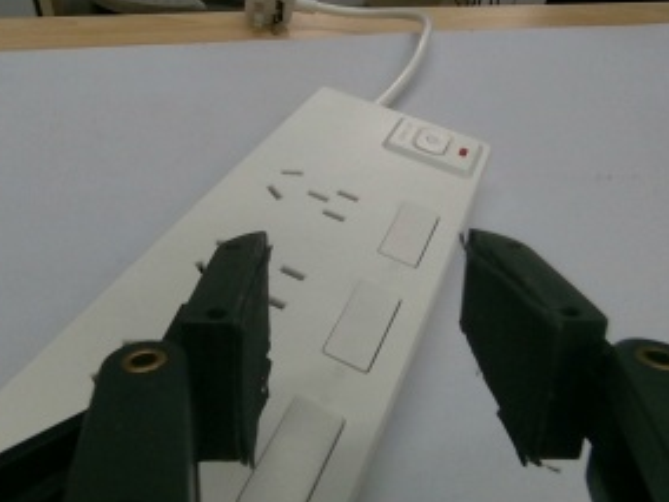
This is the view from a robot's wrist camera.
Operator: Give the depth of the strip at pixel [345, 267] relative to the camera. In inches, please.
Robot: Around 6.4 in.
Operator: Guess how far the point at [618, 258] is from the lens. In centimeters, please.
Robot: Depth: 22.6 cm.
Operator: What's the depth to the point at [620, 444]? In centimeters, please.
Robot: The depth is 6.6 cm.
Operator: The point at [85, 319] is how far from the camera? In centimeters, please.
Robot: Maybe 13.7 cm.
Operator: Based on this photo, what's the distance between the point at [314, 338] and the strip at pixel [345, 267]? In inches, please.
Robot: That's roughly 1.2 in.
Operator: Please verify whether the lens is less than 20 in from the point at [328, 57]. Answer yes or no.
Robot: Yes
